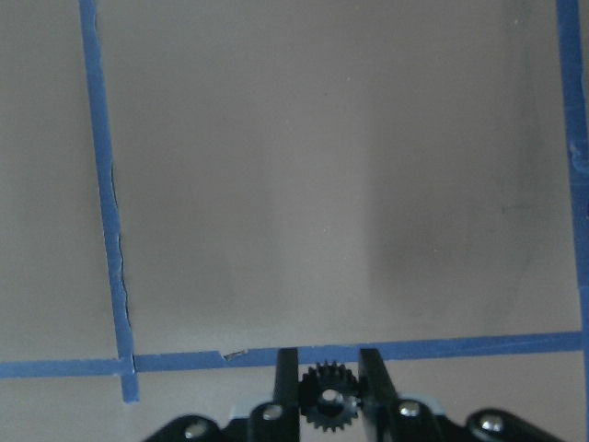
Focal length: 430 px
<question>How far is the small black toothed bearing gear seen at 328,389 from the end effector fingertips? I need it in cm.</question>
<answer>1.5 cm</answer>
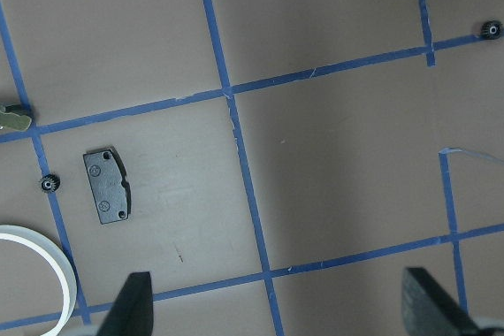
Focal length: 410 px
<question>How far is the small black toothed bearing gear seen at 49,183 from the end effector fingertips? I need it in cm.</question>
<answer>41.5 cm</answer>
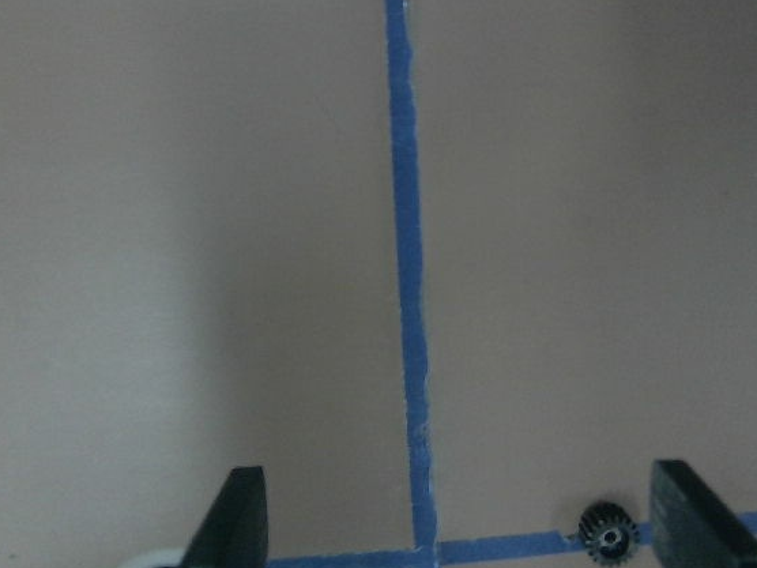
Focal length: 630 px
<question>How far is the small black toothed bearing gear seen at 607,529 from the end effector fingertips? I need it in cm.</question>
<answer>12.4 cm</answer>
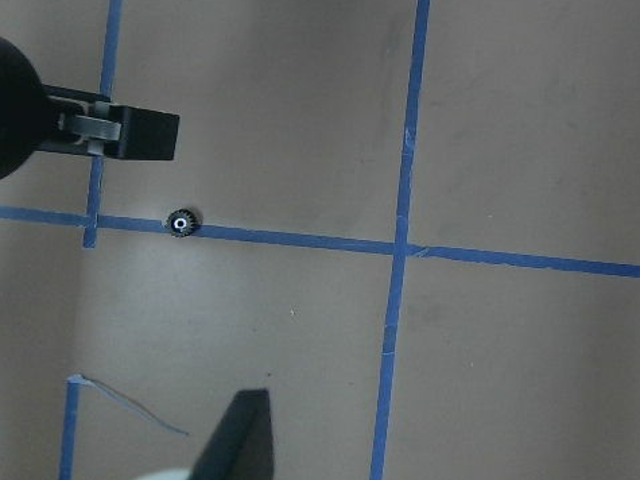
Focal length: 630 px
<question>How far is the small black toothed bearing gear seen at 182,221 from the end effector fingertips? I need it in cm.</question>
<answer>38.2 cm</answer>
